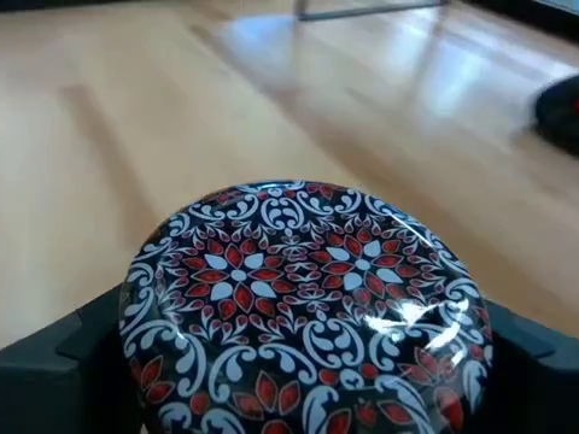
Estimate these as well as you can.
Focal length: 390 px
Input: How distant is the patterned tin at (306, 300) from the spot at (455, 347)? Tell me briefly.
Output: Roughly 24 mm.
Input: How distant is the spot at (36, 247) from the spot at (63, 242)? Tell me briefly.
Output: Roughly 9 mm.
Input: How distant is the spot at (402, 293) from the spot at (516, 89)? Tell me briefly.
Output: Roughly 287 mm.
